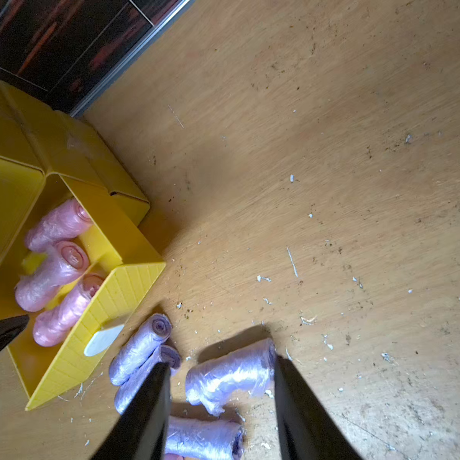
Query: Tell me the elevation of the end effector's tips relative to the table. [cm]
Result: 19.9 cm
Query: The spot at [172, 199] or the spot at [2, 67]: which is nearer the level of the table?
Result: the spot at [172, 199]
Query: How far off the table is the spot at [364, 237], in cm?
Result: 0.0 cm
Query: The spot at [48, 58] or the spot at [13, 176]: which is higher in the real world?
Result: the spot at [13, 176]
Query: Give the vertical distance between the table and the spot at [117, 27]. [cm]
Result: 2.4 cm
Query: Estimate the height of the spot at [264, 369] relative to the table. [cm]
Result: 3.3 cm
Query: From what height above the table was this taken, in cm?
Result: 28.8 cm
